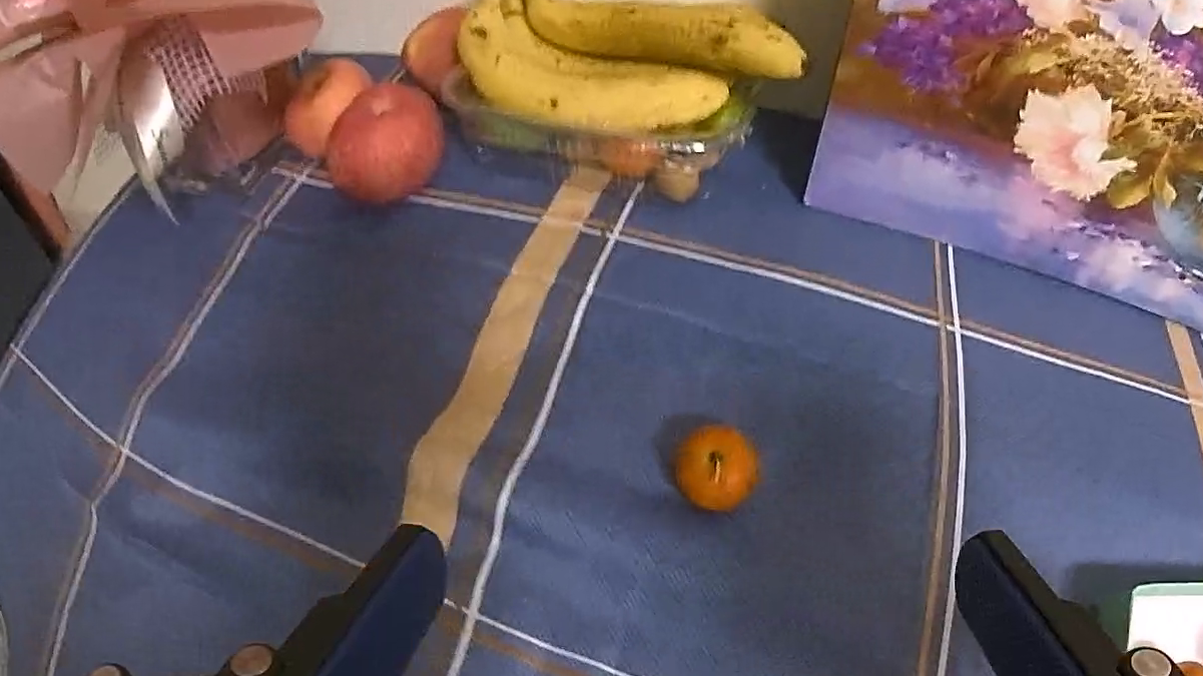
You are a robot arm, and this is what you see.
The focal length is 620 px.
Suppose a robot must pull the flower painting at pixel 1161,58, not push it, so it lines up with the image centre. Which side of the flower painting at pixel 1161,58 should the gripper hold, right or left?
left
Is the list [the flower painting at pixel 1161,58, the red apple at pixel 387,139] already sorted by image x from largest to smallest, with x growing rightward?
yes
Would the flower painting at pixel 1161,58 have a smaller row number than the small orange at pixel 715,465 in an image array where row 0 is the top?
yes
If a divider is placed between the red apple at pixel 387,139 and the small orange at pixel 715,465, on which side of it in the image does the small orange at pixel 715,465 end up, left or right?
right
